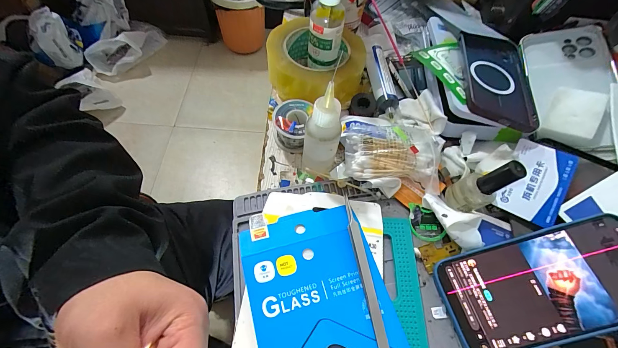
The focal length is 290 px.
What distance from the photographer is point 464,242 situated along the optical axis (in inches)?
10.31

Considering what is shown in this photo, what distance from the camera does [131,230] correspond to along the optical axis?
0.695 feet

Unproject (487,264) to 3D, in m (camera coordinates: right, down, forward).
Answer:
(0.158, 0.080, 0.252)

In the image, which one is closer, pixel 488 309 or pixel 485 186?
pixel 488 309

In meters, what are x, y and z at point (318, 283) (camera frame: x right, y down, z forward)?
(0.008, 0.094, 0.245)

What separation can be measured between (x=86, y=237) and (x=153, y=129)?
1.171 m

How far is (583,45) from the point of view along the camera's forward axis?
350 millimetres

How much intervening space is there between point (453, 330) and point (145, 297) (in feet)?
0.796

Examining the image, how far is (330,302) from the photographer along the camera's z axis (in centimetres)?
23.9

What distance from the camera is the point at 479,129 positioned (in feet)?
1.030

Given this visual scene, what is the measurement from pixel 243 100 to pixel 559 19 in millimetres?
1148

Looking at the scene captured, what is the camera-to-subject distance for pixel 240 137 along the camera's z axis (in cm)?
124.3

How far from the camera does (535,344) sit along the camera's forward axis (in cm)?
22.2

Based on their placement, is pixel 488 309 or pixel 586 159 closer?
pixel 488 309

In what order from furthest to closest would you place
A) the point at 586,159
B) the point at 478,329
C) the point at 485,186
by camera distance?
1. the point at 586,159
2. the point at 485,186
3. the point at 478,329

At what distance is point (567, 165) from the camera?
11.26 inches

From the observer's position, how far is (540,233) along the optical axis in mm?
253

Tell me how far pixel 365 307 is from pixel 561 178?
23.2 cm

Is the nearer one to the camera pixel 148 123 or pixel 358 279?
pixel 358 279

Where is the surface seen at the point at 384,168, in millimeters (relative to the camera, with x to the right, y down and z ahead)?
(77, -5, 289)

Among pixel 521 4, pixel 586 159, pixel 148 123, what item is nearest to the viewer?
pixel 586 159

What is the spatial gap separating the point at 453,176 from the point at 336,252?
0.153 meters

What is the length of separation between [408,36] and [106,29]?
4.623 feet
